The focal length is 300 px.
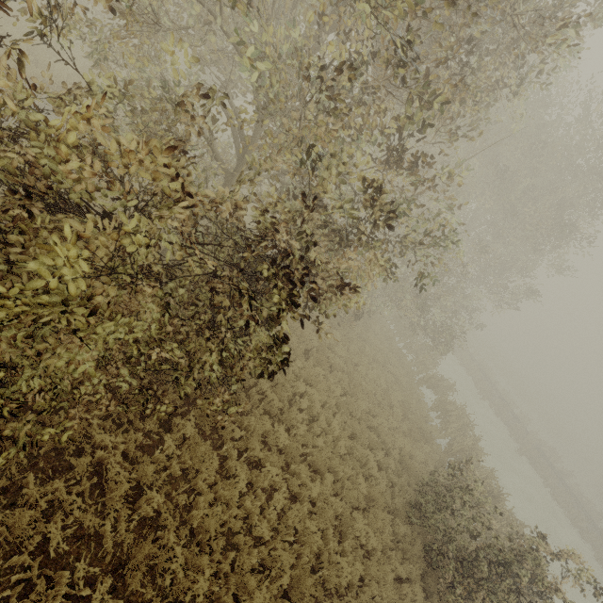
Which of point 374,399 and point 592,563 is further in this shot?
point 592,563

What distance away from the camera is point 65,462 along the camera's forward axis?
534 cm

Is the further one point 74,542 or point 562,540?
point 562,540

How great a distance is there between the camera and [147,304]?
3.82 meters

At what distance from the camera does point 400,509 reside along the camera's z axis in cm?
1056

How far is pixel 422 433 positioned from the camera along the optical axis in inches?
622

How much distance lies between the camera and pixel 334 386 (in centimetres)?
1238

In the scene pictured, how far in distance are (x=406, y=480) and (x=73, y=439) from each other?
11860mm

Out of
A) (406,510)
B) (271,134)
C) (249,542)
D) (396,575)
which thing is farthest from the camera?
(406,510)

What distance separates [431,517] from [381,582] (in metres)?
2.77

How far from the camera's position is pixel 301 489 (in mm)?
8336

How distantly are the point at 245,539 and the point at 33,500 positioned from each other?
404 cm

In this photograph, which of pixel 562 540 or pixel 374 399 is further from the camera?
pixel 562 540

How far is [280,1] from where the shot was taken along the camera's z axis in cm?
702

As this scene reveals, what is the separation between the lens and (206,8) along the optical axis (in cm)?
541

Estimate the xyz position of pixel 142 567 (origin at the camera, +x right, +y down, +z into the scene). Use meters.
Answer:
(-2.66, 4.46, 5.05)

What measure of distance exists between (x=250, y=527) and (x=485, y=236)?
771 inches

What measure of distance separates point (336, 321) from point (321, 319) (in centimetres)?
150

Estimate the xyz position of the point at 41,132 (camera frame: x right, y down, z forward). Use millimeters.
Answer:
(-2305, -1502, 2678)

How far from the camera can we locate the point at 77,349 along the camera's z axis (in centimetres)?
290

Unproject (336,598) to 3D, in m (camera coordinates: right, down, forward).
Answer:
(0.86, 7.23, 7.33)

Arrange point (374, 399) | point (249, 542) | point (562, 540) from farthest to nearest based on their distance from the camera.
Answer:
point (562, 540) → point (374, 399) → point (249, 542)
